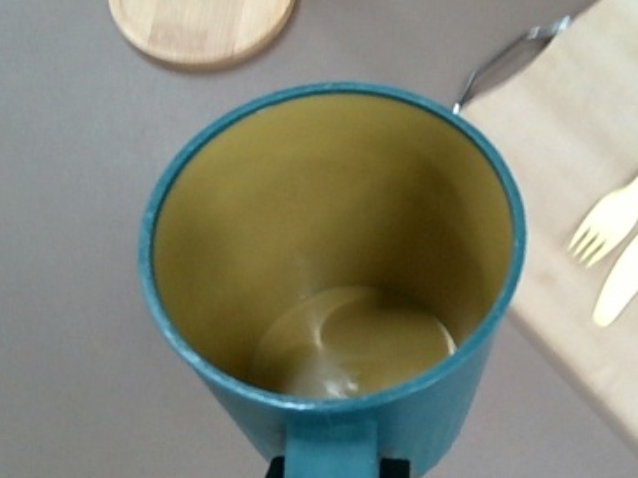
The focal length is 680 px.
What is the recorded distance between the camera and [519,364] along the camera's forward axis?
0.41 metres

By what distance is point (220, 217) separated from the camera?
6.84 inches

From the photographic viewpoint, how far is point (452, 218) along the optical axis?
0.18 m

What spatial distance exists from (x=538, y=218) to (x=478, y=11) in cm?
17.3

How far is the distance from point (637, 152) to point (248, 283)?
0.33 meters

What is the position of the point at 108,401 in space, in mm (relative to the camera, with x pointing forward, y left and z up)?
(426, 128, -100)

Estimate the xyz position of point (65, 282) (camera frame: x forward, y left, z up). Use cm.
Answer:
(45.6, 16.3, -2.8)

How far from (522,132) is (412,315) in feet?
0.84

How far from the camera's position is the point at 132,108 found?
496 mm

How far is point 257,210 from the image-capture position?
18.3 cm

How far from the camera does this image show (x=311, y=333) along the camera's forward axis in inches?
9.05

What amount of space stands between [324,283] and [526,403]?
9.05 inches

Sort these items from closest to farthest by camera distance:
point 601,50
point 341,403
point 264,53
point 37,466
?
point 341,403 → point 37,466 → point 601,50 → point 264,53

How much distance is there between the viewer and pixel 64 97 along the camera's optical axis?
0.50 metres

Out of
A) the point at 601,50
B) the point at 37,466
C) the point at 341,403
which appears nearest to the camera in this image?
the point at 341,403

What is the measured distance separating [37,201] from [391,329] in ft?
1.09

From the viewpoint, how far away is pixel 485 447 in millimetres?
394

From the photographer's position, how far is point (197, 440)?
1.355ft

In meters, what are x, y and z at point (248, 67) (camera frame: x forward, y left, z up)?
(0.499, 0.049, 0.122)

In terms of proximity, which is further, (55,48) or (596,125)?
(55,48)

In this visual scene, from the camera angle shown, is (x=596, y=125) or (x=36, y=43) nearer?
(x=596, y=125)

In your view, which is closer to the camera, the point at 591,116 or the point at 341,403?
the point at 341,403

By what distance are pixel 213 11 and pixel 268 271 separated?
353 millimetres
